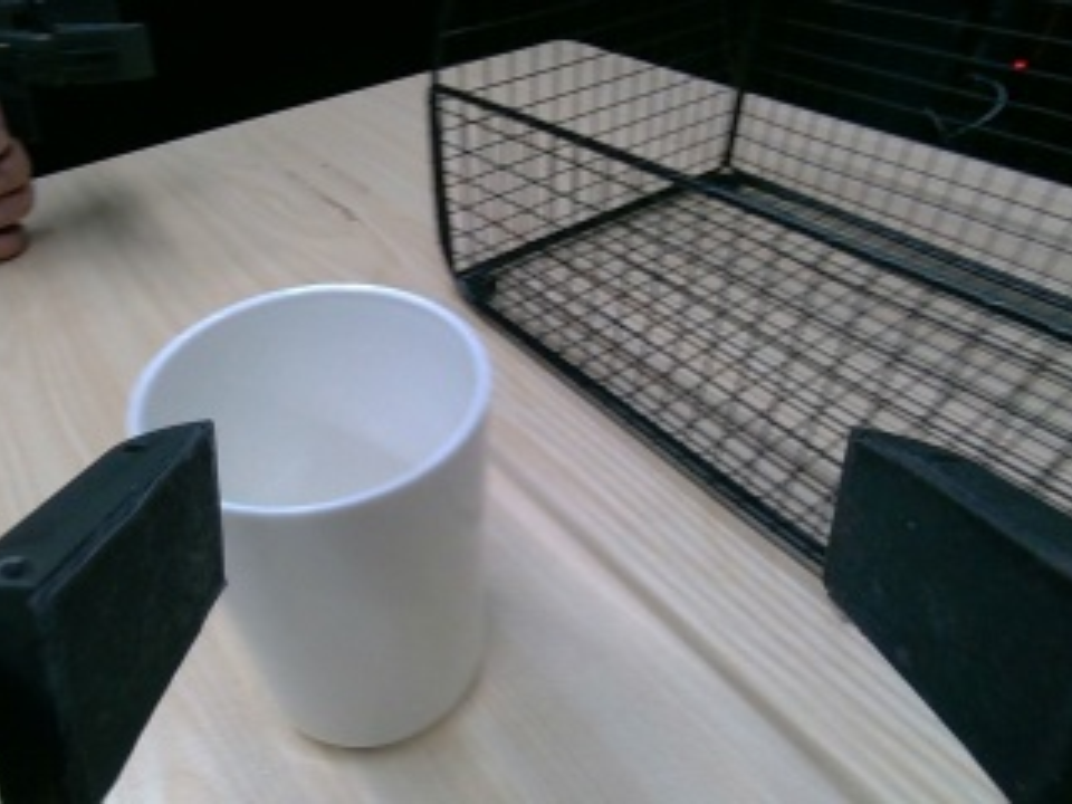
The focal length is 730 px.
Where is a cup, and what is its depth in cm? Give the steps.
Location: (336, 373)
Edge pixels: (255, 298), (469, 685)
Span in pixels = sqrt((469 - 255)^2 + (685 - 298)^2) = 442 px
Real span: about 11.5 cm
Depth = focal length * real span / span in pixels = 730 * 11.5 / 442 = 19.0 cm
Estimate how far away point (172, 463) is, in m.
0.079
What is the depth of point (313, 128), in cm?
53.8
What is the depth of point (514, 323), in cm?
32.3
